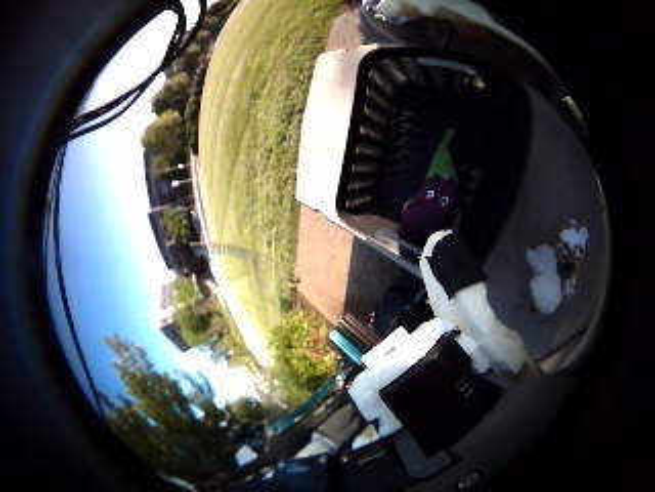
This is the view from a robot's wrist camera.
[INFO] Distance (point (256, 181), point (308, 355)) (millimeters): 2400
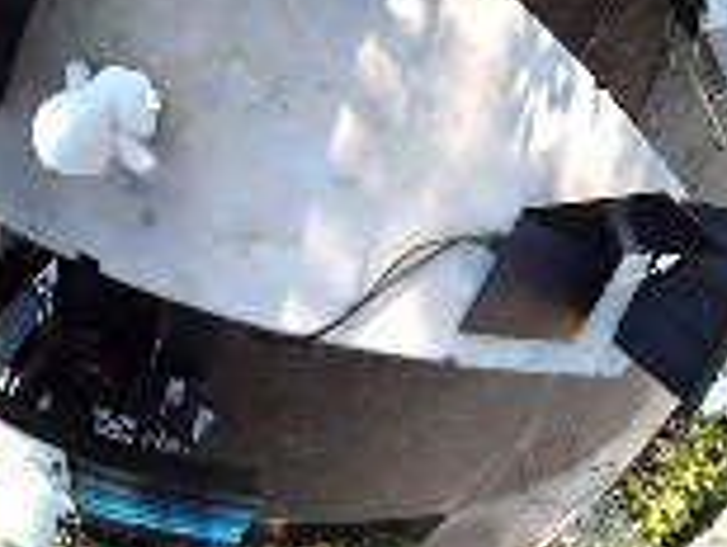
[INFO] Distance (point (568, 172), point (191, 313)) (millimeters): 750
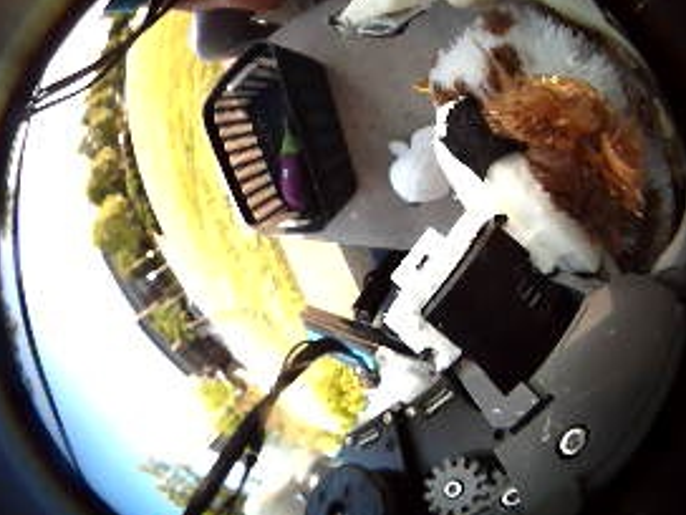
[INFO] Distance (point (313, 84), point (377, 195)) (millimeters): 252
